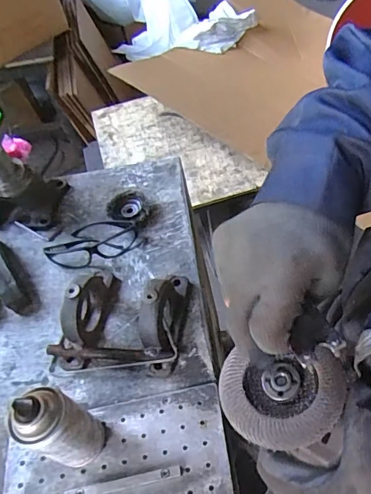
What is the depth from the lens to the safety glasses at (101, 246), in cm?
71.7
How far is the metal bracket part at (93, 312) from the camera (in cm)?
60.7
